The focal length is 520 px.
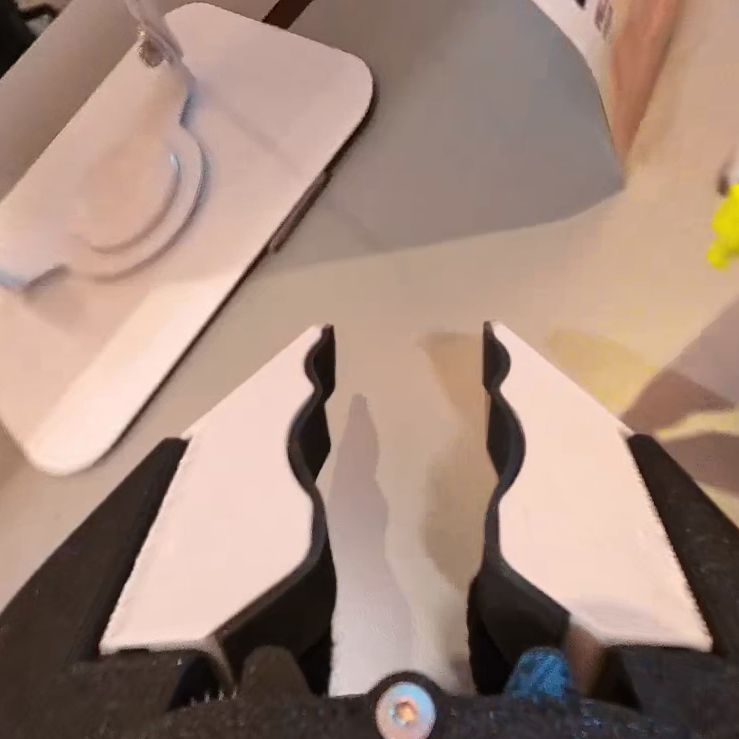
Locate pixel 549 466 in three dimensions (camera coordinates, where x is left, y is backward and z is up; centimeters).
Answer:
(-3.1, -8.3, -1.6)

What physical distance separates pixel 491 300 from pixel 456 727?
0.15 metres

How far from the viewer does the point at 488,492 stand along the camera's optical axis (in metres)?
0.16

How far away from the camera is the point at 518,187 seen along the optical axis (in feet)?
0.64

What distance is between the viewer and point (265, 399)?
0.10 meters

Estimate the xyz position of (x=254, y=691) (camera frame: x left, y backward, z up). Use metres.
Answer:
(0.012, -0.057, -0.035)

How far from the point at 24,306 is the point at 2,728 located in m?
0.26

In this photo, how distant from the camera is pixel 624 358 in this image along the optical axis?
16.1 centimetres

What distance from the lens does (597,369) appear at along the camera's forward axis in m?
0.16

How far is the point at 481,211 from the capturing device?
0.20 m

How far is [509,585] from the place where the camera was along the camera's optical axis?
0.221 feet

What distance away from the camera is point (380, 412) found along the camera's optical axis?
0.613ft

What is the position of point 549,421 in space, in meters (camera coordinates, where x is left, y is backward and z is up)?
(-0.034, -0.094, -0.010)

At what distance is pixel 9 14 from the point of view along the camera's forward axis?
1027 mm
